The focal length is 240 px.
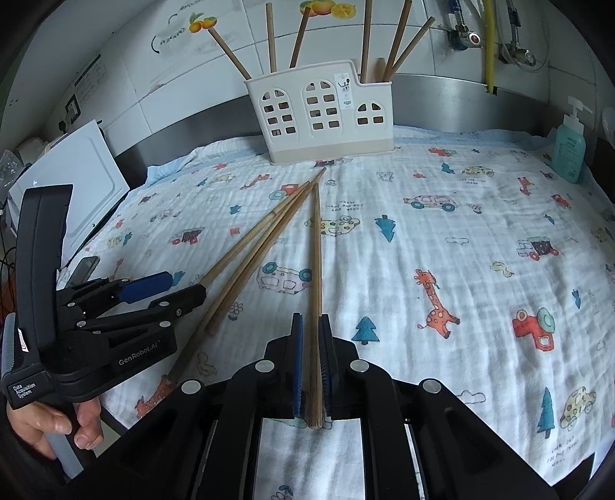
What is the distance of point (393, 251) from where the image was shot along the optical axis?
0.176 meters

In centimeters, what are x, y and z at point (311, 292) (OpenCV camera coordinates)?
(0.4, 2.2, 16.7)

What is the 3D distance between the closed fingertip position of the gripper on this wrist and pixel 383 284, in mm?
63

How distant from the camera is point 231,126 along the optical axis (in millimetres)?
413

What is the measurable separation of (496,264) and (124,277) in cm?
39.0

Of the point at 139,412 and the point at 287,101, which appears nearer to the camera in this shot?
the point at 139,412

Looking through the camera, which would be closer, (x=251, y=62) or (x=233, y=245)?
(x=233, y=245)

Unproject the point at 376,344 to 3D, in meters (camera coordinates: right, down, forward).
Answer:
(0.042, 0.049, 0.130)

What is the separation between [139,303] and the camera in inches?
7.62

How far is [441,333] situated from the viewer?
124 mm

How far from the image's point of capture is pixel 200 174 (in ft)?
1.311

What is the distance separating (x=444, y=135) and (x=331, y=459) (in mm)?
467

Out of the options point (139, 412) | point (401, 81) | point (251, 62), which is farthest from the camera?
point (251, 62)

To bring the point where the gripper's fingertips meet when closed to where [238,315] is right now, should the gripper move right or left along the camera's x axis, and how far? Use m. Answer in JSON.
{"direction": "left", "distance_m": 0.051}

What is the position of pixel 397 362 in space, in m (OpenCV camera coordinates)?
(0.052, 0.058, 0.120)

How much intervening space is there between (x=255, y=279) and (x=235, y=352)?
2.46 inches

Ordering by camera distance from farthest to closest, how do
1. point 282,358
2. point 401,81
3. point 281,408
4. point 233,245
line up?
point 401,81 → point 233,245 → point 282,358 → point 281,408

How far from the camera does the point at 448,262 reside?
158 millimetres

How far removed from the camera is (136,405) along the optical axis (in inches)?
4.75

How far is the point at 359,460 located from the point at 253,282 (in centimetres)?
14.7

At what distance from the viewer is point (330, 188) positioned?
0.257 meters

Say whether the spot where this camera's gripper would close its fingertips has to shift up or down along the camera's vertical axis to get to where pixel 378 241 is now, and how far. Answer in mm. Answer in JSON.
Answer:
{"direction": "up", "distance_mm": 53}

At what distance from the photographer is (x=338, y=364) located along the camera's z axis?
3.17 inches

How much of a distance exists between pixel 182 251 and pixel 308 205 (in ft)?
0.487

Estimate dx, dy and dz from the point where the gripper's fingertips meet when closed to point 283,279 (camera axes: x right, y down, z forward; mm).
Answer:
(-19, -23, 51)

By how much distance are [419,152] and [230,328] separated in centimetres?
32.8

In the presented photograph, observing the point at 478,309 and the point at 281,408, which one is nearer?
the point at 281,408
